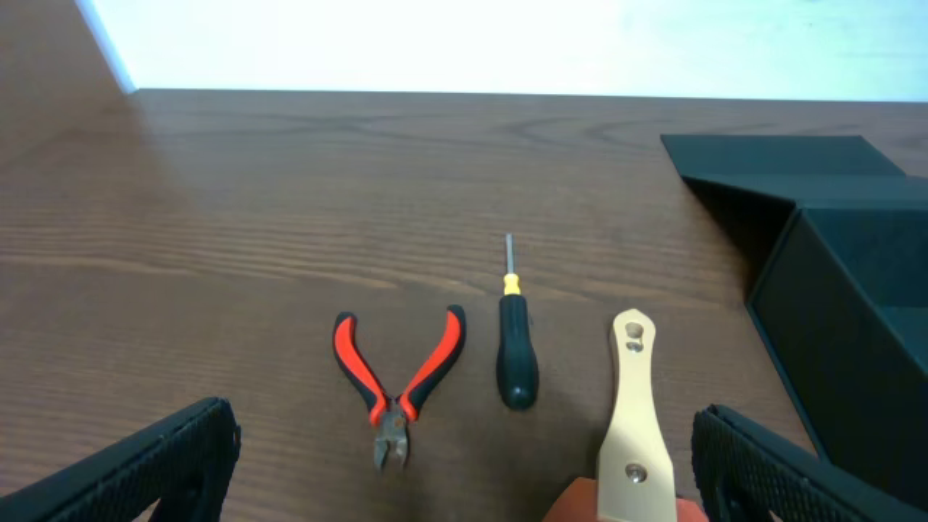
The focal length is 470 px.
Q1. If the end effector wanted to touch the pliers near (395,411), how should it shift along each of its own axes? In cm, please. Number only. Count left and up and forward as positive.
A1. 3.9, -11.4, 12.4

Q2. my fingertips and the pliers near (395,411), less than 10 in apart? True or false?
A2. true

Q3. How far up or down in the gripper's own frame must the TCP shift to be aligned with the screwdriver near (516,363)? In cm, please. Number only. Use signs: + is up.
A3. -9.6

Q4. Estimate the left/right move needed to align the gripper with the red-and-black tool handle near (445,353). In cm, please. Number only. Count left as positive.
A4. 1.2

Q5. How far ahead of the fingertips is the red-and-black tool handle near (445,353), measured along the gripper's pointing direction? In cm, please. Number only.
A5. 16.0

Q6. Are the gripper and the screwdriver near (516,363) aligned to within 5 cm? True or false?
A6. false

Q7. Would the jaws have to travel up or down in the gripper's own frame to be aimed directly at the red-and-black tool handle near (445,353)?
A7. down

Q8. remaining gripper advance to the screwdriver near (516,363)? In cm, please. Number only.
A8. 14.3

